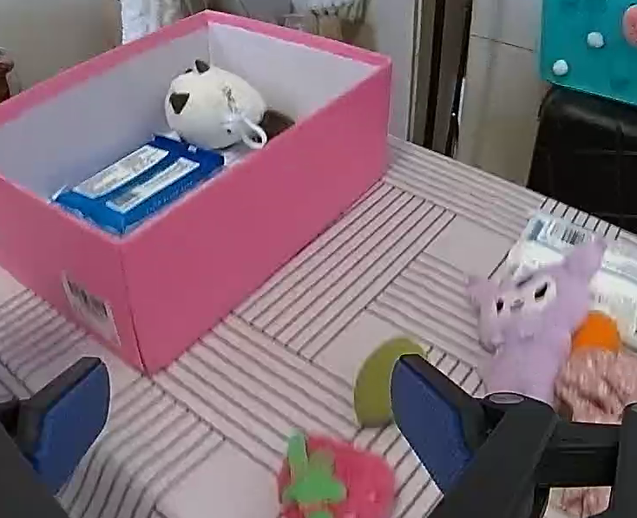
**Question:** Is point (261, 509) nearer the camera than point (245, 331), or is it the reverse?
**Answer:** Point (261, 509).

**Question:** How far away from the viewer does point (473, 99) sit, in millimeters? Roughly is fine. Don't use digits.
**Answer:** One thousand two hundred eighty-six millimetres.

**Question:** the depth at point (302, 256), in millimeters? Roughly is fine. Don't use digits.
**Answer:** Four hundred seventy-five millimetres.

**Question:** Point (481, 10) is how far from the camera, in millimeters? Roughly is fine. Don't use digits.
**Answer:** One thousand one hundred sixty-seven millimetres.

